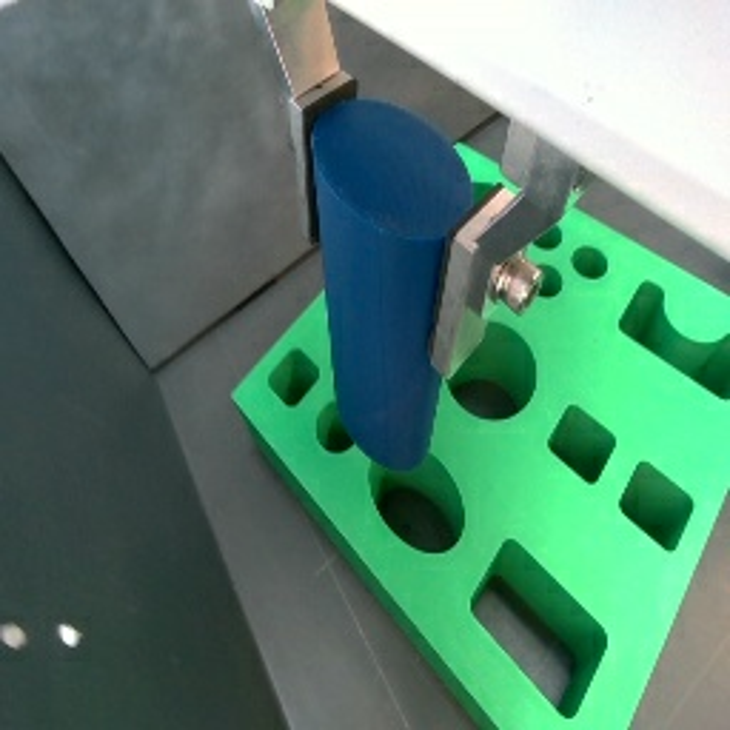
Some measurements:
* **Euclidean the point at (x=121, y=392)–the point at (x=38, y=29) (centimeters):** 19.7
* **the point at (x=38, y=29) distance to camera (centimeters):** 30.4
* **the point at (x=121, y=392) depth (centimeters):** 29.1
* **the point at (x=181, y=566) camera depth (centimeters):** 24.1
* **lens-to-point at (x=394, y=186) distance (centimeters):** 12.4
